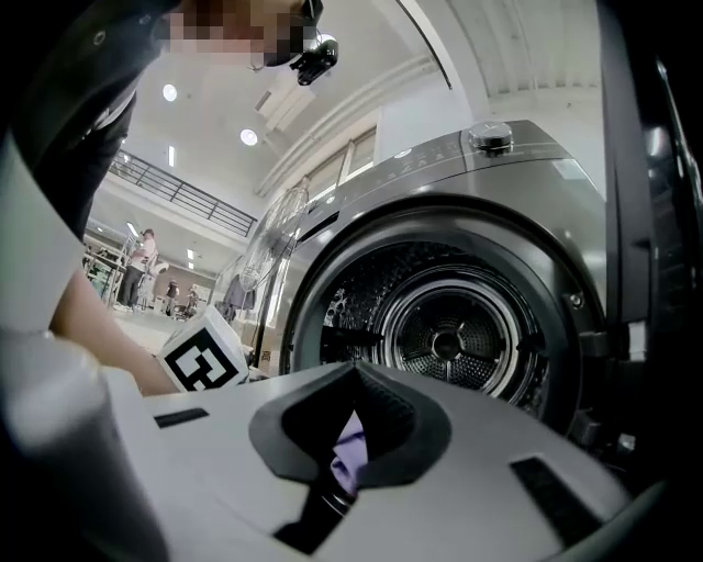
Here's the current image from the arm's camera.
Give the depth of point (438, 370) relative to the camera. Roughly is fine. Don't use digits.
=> Fifty-one centimetres.
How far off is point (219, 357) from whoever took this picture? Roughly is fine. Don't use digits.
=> Eleven centimetres.
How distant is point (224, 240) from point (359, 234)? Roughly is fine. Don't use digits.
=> Five hundred thirteen centimetres.
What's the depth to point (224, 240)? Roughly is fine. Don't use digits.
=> Three hundred eighty-three centimetres.
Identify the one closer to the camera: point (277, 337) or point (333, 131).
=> Point (277, 337).
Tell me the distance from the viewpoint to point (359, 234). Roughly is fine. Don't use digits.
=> Twenty-eight centimetres.
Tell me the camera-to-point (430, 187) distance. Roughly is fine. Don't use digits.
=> Twenty centimetres.
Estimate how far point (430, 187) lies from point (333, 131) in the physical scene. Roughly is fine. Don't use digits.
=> Four hundred thirty-six centimetres.
